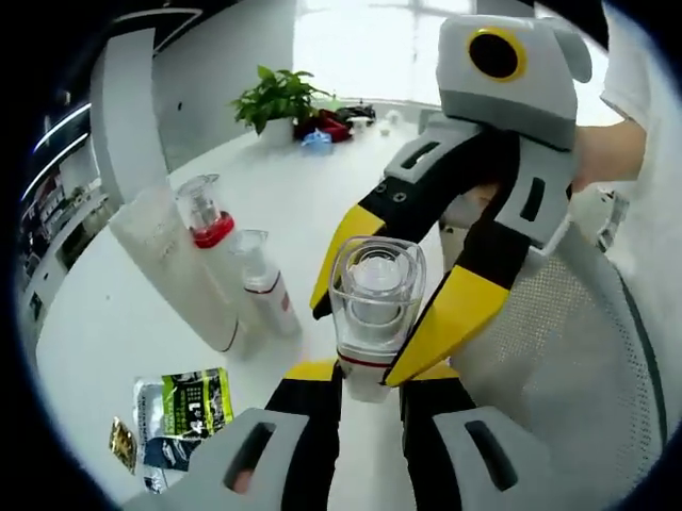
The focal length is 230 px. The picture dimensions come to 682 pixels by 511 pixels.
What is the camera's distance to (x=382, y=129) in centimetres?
103.1

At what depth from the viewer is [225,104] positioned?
1.688m

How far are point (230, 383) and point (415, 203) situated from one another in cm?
22.9

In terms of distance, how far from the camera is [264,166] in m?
0.622

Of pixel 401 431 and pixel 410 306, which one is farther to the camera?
pixel 401 431

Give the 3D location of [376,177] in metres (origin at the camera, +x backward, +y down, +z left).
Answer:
(-0.537, -0.213, -0.034)

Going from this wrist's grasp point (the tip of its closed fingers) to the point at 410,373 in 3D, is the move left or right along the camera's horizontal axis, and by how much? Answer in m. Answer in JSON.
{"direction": "right", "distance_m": 0.018}

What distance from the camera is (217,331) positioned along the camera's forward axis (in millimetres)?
158

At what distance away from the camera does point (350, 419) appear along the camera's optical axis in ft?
0.531

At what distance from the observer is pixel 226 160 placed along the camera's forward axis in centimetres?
74.0

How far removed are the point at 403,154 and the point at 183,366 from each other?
292mm

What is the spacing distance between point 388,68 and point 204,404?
2337mm

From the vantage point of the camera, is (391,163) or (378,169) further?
(378,169)

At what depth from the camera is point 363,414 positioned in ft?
0.545

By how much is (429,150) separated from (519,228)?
60 mm

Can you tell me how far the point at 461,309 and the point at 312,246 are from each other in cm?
28.9

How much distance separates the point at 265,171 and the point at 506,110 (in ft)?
2.138

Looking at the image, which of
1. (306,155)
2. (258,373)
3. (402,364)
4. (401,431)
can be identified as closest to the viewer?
(402,364)

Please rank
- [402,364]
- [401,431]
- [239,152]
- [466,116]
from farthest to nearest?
[239,152] → [401,431] → [466,116] → [402,364]

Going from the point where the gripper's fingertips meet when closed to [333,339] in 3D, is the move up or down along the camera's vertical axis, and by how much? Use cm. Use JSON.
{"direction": "down", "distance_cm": 2.9}

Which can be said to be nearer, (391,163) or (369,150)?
(391,163)

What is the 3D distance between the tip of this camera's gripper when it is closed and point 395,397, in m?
0.096

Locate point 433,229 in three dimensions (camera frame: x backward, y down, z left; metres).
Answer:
(-0.373, -0.056, -0.121)

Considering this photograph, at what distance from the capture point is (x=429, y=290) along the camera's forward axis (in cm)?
27.3

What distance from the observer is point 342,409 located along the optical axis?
0.555ft

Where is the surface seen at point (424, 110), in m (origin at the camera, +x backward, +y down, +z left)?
(-1.147, -0.956, -0.388)

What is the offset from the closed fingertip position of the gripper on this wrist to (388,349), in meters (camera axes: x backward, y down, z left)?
(0.044, -0.017, -0.012)
